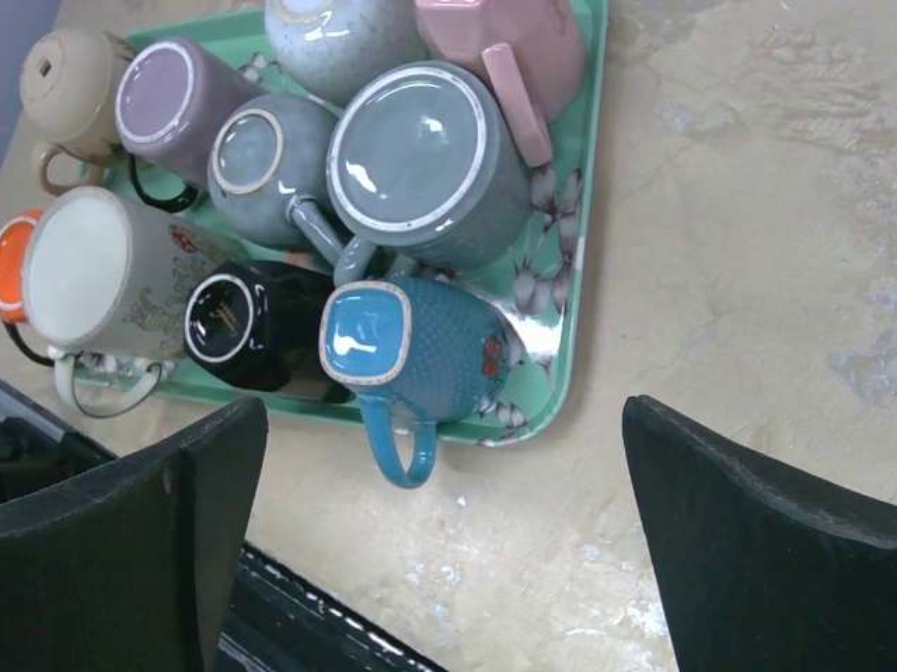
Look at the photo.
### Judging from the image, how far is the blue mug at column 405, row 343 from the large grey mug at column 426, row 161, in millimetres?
~100 mm.

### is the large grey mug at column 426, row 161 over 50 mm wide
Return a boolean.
True

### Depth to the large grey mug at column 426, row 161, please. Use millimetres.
~314 mm.

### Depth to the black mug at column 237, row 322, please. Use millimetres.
~314 mm.

